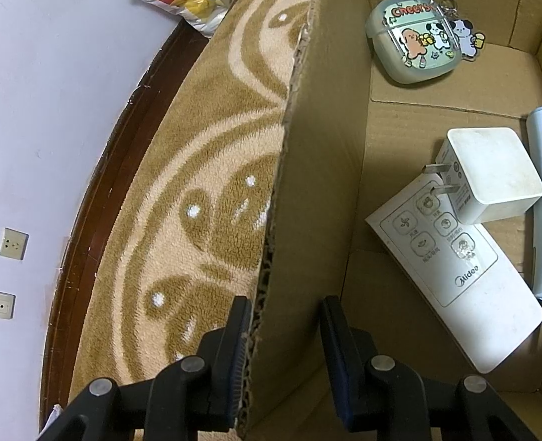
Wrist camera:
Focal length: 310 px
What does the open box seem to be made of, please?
It seems to be made of corrugated cardboard.
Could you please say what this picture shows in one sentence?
It shows an open cardboard box with a few small items inside, standing on a patterned tan rug, with dark gripper fingers at the bottom edge.
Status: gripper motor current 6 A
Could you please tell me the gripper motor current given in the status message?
It is 6 A.
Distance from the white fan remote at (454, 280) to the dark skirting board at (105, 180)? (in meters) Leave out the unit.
1.052
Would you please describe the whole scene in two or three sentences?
An open cardboard box holds a white object with rounded button-like shapes, a white plug adapter and a small greenish case with cartoon pictures. The box is on a brown and tan patterned rug beside a pale wall with a dark skirting board and wall sockets. Two black gripper fingers reach in from the bottom of the view.
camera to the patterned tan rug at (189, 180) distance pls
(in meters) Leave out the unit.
0.252
